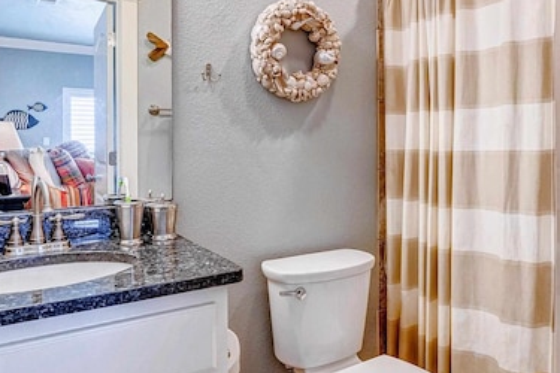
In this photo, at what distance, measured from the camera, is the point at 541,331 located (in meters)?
1.42

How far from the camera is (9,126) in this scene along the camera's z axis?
1.51 meters

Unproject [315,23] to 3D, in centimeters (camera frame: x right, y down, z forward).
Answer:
(14, -65, 186)

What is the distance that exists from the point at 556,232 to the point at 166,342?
3.69 ft

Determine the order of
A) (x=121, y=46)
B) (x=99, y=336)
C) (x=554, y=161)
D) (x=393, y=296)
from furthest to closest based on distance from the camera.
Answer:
(x=393, y=296)
(x=121, y=46)
(x=554, y=161)
(x=99, y=336)

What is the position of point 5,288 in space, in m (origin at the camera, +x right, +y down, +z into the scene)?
(-0.70, 0.26, 1.35)

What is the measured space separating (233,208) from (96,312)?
2.59 ft

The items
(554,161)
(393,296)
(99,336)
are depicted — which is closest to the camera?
(99,336)

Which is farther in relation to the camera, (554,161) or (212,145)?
(212,145)

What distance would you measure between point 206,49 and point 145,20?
220mm

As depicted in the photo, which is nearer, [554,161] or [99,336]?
[99,336]

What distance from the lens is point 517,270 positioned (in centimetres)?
145

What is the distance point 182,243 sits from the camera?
1579mm

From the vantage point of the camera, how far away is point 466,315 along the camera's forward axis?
1.63 meters

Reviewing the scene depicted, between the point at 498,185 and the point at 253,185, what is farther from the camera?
the point at 253,185

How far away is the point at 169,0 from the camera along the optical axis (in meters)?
1.65

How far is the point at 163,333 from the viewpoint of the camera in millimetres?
1166

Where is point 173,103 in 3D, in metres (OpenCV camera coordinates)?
(-0.36, -0.29, 1.69)

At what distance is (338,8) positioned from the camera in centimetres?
197

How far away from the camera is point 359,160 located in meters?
2.09

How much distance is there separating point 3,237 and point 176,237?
0.48m

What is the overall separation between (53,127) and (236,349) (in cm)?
92

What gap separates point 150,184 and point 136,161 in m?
0.09
